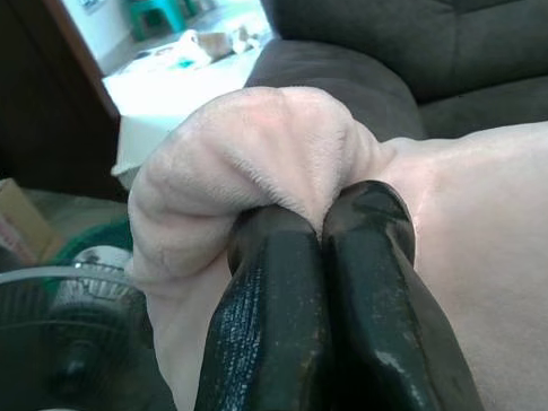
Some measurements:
Operator: Where along the depth axis is the pillow at 504,253, counting from the camera? Tell me briefly.
Robot: About 102 mm from the camera.
Operator: Where along the depth axis is the spot at 45,7, counting from the camera? Tell me briefly.
Robot: About 1067 mm from the camera.
Operator: Where along the depth axis is the spot at 529,402, counting from the camera? Tell me briefly.
Robot: About 90 mm from the camera.
Operator: Where along the depth axis is the spot at 150,289, counting from the camera? Tell me briefly.
Robot: About 126 mm from the camera.
Operator: Where along the depth axis is the spot at 208,273, counting from the camera? Tell me briefly.
Robot: About 118 mm from the camera.
Operator: Where along the depth axis is the spot at 85,401, counting from the camera? Tell me briefly.
Robot: About 516 mm from the camera.
